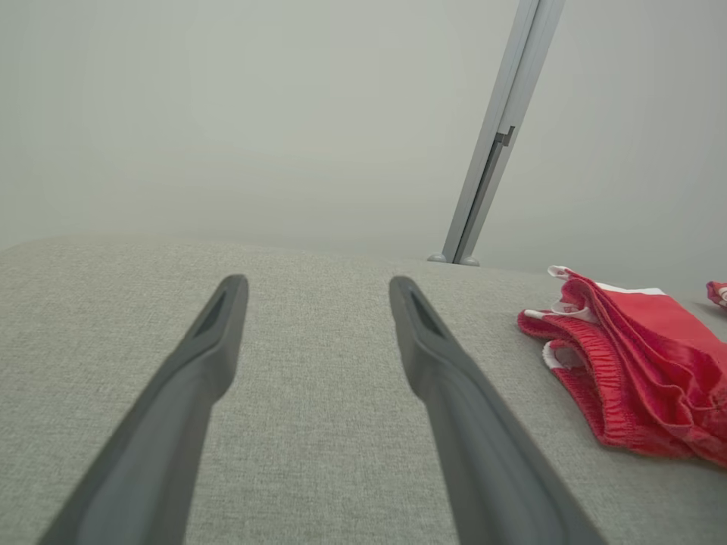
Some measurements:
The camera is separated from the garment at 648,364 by 244 millimeters.
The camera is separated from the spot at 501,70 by 604 millimeters.
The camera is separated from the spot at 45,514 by 156 millimeters.
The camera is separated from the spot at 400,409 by 242 millimeters.
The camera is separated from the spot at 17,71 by 532 millimeters.
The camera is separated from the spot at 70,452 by 182 millimeters.
